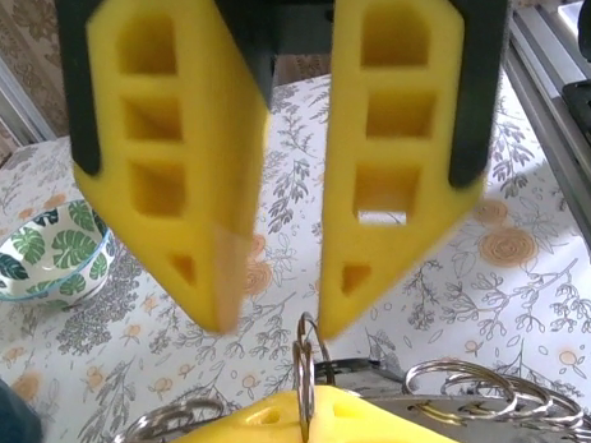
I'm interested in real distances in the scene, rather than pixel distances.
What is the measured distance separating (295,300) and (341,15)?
31.9cm

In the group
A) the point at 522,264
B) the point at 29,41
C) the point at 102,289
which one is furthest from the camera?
the point at 29,41

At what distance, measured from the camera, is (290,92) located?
0.65m

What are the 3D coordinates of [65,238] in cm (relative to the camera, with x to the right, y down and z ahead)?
(-22.8, 1.7, 49.1)

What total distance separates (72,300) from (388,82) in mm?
417

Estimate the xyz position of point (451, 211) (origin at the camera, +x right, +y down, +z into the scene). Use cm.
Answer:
(2.5, -0.2, 7.9)

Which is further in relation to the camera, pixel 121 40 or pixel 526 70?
pixel 526 70

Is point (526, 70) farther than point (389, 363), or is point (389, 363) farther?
point (526, 70)

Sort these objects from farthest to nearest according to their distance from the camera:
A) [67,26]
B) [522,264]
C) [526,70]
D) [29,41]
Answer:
1. [29,41]
2. [526,70]
3. [522,264]
4. [67,26]

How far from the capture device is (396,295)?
0.36 meters

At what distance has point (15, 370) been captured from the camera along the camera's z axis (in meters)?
0.41

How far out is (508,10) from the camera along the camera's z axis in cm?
7.3

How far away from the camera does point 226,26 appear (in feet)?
0.31

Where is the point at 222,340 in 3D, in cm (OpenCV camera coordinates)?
(-5.5, 9.0, 37.5)

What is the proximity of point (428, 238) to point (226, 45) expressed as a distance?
0.05 m

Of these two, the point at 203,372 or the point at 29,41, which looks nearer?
the point at 203,372

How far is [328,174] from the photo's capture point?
0.08 meters

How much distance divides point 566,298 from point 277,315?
19.9 cm

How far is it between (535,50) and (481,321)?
1.212 feet

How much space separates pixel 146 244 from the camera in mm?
89

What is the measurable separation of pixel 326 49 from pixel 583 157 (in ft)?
1.16

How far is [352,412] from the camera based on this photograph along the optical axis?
80 mm

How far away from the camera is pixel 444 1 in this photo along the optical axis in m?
0.07
